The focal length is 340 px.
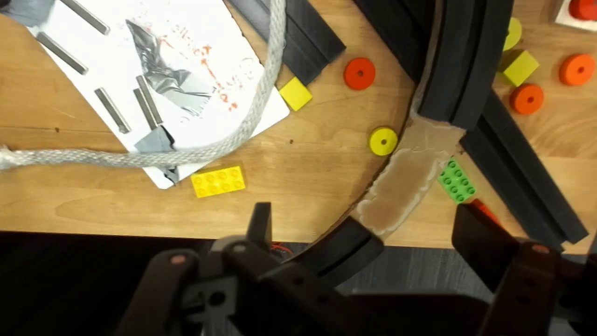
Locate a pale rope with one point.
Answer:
[186,156]

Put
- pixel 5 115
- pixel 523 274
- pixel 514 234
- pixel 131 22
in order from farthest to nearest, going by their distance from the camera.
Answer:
pixel 514 234, pixel 5 115, pixel 131 22, pixel 523 274

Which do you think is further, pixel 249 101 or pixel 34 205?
pixel 34 205

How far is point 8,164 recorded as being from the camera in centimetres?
42.6

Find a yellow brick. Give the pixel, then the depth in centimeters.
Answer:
(217, 180), 44.8 centimeters

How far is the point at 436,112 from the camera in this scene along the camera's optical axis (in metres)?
0.398

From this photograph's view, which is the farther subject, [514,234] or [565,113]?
[514,234]

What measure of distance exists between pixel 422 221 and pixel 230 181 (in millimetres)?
280

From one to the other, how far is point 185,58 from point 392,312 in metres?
0.384

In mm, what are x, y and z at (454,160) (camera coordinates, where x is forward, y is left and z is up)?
(445, -200, 12)

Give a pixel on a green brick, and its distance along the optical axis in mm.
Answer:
(457, 180), 459 mm

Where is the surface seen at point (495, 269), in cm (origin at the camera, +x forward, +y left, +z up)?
(13.0, -7.4, -3.8)

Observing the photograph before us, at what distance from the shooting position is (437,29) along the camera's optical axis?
37.6 cm

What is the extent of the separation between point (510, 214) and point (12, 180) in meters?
0.689

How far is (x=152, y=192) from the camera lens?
46.7 centimetres

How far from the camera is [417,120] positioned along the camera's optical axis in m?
0.416

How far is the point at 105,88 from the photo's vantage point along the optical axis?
406 millimetres

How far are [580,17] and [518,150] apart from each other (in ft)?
0.535

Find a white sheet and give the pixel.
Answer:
[107,61]

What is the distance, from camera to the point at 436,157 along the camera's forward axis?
43.6cm

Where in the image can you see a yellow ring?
(382, 141)

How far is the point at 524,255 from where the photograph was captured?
4.35 inches
